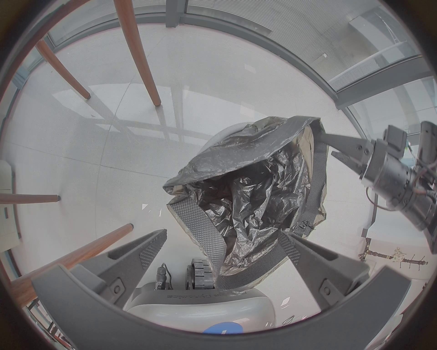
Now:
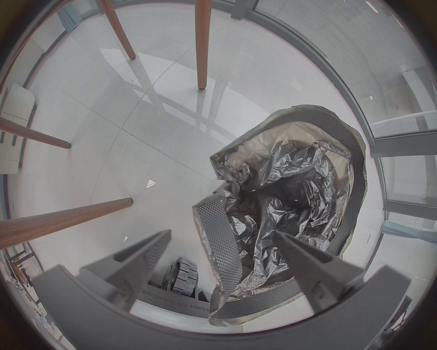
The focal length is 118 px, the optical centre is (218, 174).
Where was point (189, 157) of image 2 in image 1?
[170, 168]
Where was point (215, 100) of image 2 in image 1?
[176, 108]
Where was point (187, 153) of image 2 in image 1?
[166, 165]
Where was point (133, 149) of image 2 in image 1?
[117, 179]
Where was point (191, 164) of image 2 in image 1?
[173, 174]
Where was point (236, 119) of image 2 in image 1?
[200, 119]
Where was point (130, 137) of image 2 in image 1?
[111, 169]
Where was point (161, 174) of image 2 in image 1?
[150, 192]
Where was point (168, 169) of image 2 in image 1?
[155, 186]
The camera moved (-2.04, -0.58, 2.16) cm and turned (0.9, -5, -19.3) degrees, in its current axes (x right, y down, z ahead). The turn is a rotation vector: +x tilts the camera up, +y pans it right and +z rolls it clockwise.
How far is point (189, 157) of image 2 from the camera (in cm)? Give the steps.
Match in image 1: (170, 168)
Lens distortion: small
Without the rotation = (170, 168) rotated by (-0.9, 5, 19.3) degrees = (186, 157)
Disparity in x = 186 - 189 = -3 px, too small to triangulate
Estimated depth ≈ 33.4 cm
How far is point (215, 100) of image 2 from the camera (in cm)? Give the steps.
Match in image 1: (176, 108)
Lens distortion: too large to triangulate
Estimated depth ≈ 34.1 cm
